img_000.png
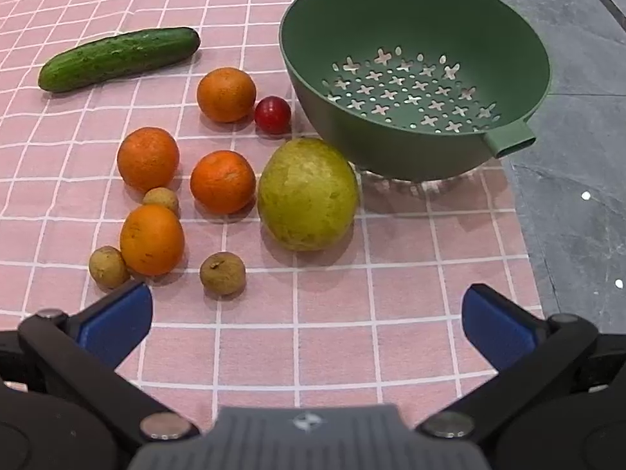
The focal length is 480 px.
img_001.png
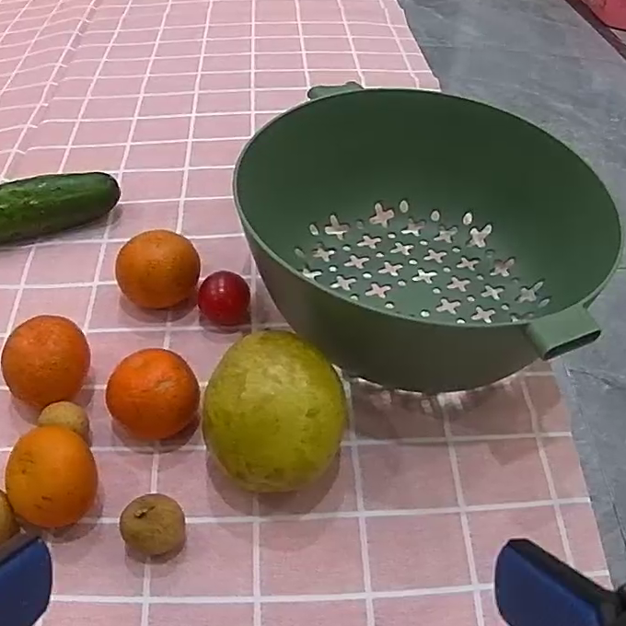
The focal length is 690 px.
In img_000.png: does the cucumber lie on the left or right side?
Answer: Left
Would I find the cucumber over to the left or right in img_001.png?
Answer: Left
